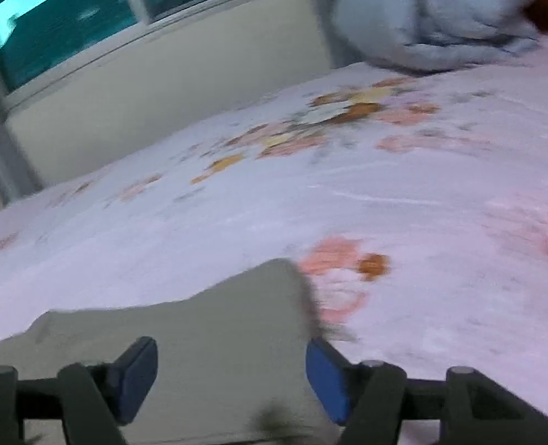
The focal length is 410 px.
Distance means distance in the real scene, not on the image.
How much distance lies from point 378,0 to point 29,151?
5.532 feet

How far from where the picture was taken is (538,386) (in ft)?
0.599

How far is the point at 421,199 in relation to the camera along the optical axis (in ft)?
1.324

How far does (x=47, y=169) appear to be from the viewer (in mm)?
1784

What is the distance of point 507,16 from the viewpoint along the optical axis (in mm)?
790

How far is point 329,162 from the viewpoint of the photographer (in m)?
0.584

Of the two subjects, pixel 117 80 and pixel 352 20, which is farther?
pixel 117 80

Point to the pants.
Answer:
(221,332)

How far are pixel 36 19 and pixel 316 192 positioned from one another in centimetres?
187.0

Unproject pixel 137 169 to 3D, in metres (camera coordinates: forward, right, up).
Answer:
(1.026, -0.350, 0.142)

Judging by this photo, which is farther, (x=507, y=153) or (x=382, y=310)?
(x=507, y=153)

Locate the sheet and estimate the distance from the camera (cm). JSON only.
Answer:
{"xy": [436, 205], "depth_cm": 38.0}

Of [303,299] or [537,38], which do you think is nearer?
[303,299]

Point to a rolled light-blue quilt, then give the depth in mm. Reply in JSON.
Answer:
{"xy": [447, 1], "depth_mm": 794}

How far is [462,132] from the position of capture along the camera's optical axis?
530 mm

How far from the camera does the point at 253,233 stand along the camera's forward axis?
465 mm

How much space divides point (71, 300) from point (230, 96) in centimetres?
146.4

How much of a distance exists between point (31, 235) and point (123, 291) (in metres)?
0.598

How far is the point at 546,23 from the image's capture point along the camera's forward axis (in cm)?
87.2

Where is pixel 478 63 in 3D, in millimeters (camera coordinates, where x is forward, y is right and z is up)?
(851, 493, 384)
